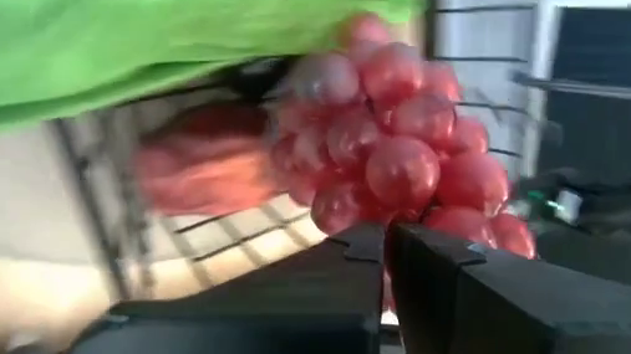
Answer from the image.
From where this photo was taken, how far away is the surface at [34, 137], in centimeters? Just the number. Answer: 20.5
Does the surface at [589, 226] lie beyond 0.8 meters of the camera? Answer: no
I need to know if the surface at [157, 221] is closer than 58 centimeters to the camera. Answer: yes
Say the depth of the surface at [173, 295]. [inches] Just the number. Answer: 10.7
